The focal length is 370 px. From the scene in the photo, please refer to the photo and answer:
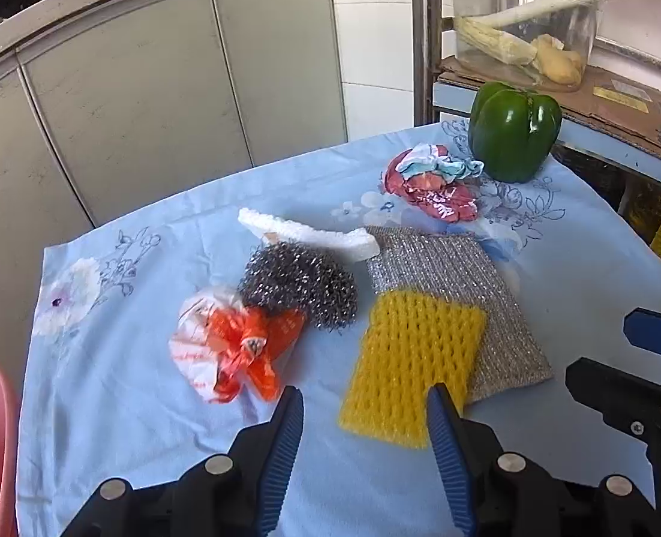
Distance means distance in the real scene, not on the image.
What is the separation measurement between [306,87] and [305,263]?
2.824 ft

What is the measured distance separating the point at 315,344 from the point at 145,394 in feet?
0.361

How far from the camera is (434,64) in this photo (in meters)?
0.427

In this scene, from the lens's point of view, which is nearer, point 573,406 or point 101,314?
point 573,406

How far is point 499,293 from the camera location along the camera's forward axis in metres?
0.204

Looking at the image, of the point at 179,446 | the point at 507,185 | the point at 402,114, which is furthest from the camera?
the point at 402,114

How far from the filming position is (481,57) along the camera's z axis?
43.3 centimetres

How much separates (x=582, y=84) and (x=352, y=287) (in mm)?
505

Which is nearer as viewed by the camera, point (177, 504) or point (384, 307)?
point (177, 504)

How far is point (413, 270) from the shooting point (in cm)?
22.0

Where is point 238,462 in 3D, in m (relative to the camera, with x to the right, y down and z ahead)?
(-0.024, 0.047, 0.080)

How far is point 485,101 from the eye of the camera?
27.1 cm

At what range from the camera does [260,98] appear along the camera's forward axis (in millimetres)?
801

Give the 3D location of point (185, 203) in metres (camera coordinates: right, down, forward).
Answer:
(-0.132, -0.060, 0.316)

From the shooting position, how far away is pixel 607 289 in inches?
7.95

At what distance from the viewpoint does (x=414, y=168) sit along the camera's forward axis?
25.1cm

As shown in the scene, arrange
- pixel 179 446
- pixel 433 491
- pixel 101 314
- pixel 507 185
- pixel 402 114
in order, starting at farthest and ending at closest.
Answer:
pixel 402 114, pixel 507 185, pixel 101 314, pixel 179 446, pixel 433 491

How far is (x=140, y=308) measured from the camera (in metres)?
0.244

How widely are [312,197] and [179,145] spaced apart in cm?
51.9

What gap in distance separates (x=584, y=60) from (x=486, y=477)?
54.7 cm

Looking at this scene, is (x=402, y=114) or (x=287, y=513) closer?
(x=287, y=513)

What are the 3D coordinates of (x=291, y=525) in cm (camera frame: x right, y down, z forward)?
(-2.0, 11.4, 13.7)

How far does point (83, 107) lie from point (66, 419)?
0.543m
